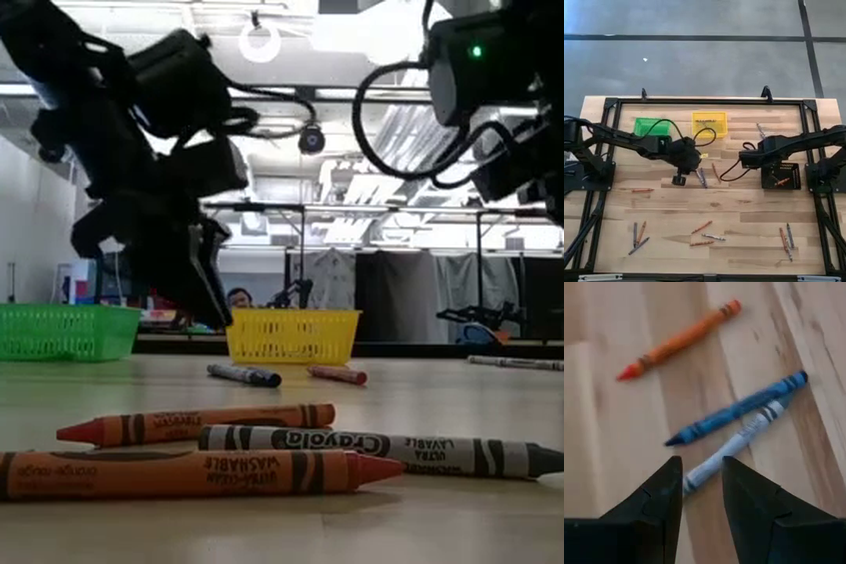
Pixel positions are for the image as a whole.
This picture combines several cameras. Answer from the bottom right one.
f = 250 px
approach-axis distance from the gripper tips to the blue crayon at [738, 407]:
5 cm
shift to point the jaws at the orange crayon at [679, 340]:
1 cm to the left, 5 cm up
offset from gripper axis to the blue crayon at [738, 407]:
2 cm to the right, 1 cm up
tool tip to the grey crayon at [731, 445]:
4 cm
